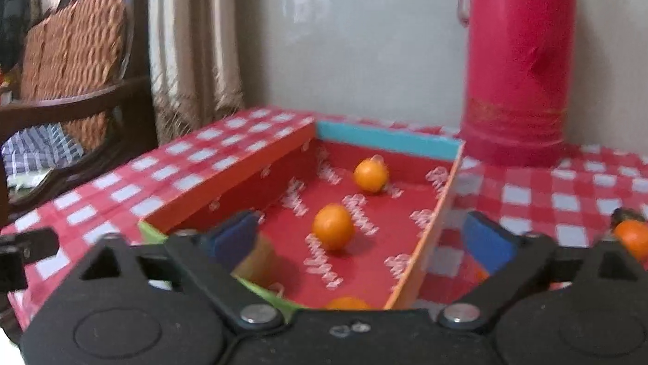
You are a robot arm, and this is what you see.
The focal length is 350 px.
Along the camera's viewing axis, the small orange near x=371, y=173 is 336 mm out.
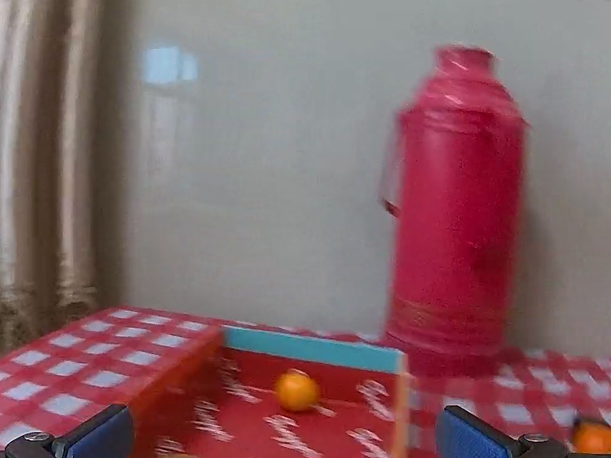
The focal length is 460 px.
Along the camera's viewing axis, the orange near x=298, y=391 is 380 mm out.
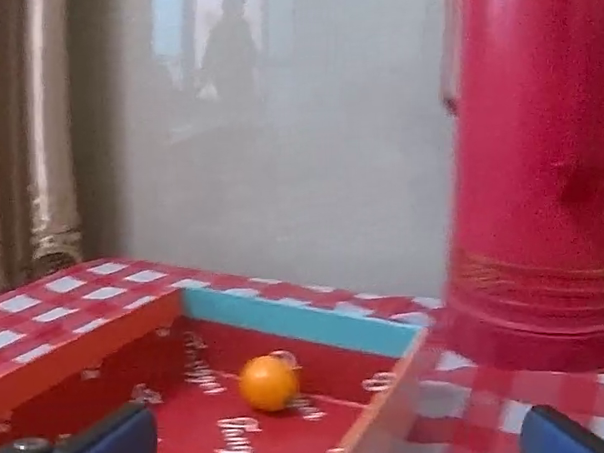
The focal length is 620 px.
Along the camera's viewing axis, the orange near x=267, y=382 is 350 mm out.
